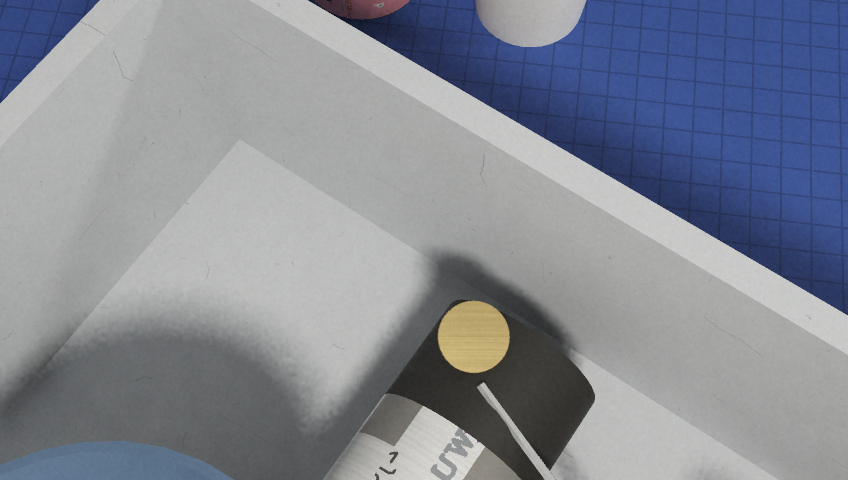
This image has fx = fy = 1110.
Quick one: depth of the coin at x=473, y=336?
Answer:
35.2 cm
depth of the point at x=153, y=189
Answer:
41.6 cm
Depth estimate for the point at x=128, y=278, please.
Answer:
43.2 cm
Estimate the distance between the camera and the point at x=327, y=208.
Answer:
44.3 cm
How far off is the point at x=457, y=321 from whoever took this picture?
Answer:
35.2 cm
Need depth of the point at x=433, y=298 from the camera.
Answer:
42.7 cm
